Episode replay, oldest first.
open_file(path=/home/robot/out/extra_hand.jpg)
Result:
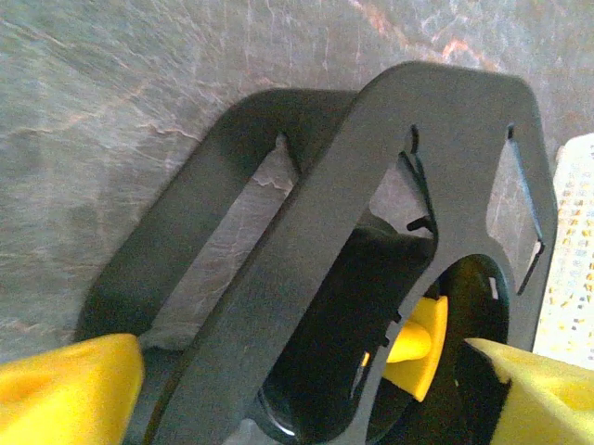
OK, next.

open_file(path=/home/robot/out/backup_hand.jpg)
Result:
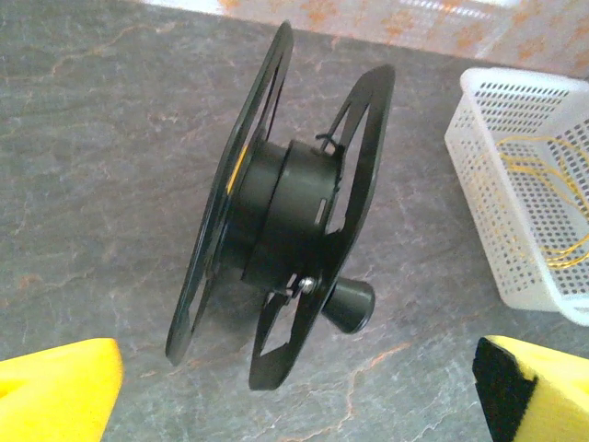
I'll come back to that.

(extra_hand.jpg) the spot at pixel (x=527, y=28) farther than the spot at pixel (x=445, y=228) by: 17.8 cm.
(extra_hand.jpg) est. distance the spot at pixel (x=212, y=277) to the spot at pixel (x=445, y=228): 9.5 cm.
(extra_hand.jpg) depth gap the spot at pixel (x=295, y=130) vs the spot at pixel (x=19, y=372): 9.6 cm.
